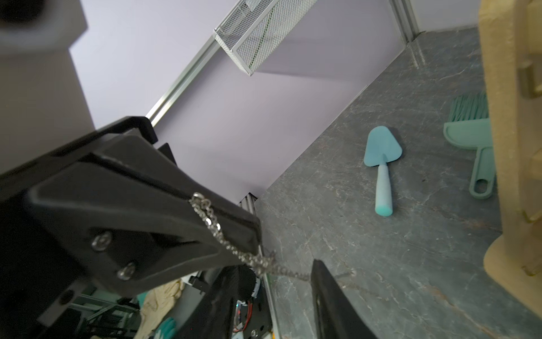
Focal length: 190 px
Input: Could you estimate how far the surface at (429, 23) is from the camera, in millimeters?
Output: 533 mm.
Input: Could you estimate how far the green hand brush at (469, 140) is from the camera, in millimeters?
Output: 301 mm.
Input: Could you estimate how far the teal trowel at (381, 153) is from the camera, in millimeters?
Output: 399 mm.
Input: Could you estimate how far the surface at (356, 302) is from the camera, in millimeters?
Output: 292 mm.
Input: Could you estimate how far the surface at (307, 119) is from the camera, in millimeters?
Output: 636 mm.
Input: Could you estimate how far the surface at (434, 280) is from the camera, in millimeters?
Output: 247 mm.
